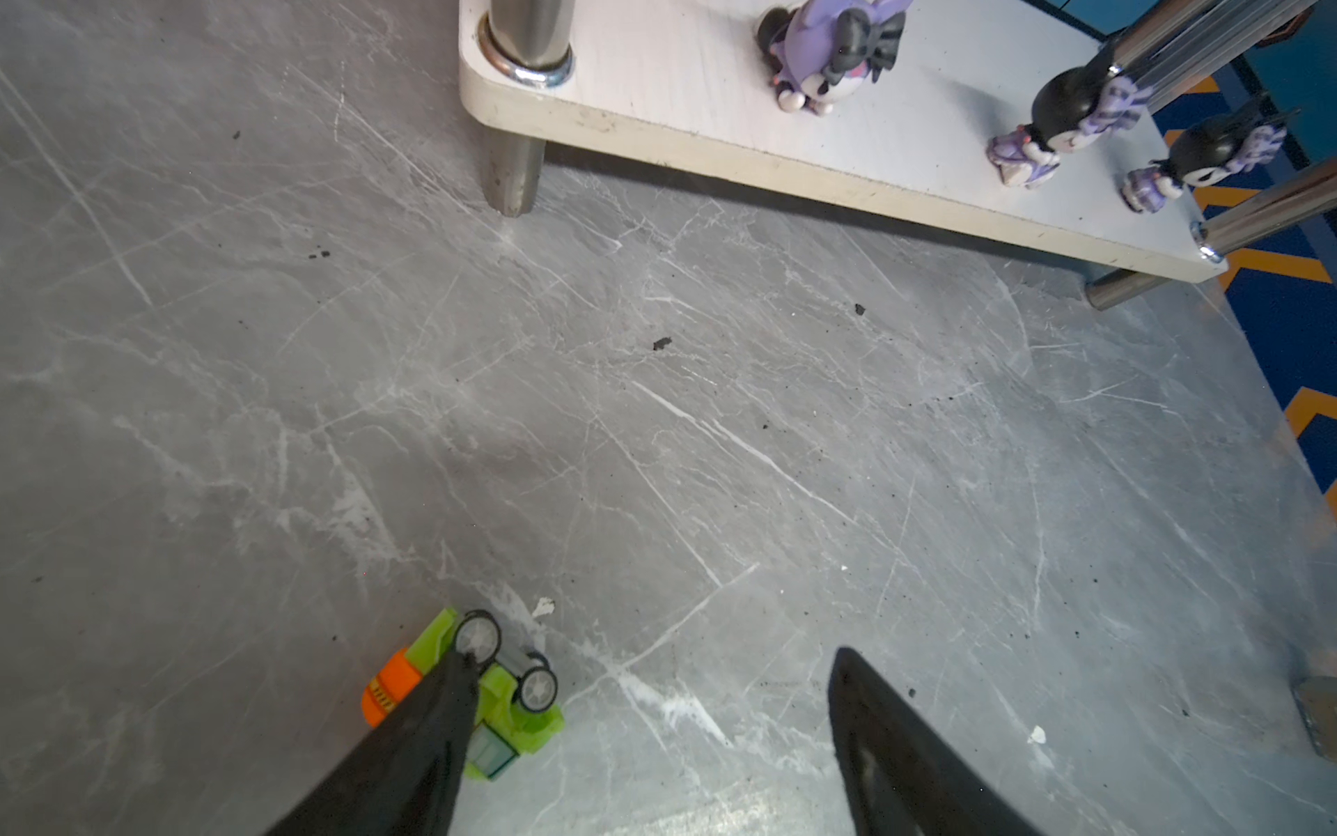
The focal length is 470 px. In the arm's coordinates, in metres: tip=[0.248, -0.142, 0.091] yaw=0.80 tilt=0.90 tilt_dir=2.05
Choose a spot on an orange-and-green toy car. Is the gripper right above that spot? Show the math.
Orange-and-green toy car: at (517, 721)
Where the gripper would land: (561, 648)
Offset right in the image: about -0.017 m
Offset up in the image: about -0.014 m
Image right, in the arm's axes = (cos(yaw), sin(yaw)) = (cos(0.80), sin(0.80)) = (0.697, 0.717)
Image up, in the arm's axes = (-sin(yaw), cos(yaw)) = (-0.717, 0.697)
Move = offset right * image right + offset up * image up = -0.017 * (0.697, 0.717) + (-0.014) * (-0.717, 0.697) = (-0.002, -0.022) m
Target = tip + move = (0.248, -0.142) + (-0.002, -0.022) = (0.246, -0.164) m
Distance to move = sqrt((-0.002)^2 + (-0.022)^2) = 0.022 m
Lined up (within 0.02 m)? 0.022 >= 0.02, so no
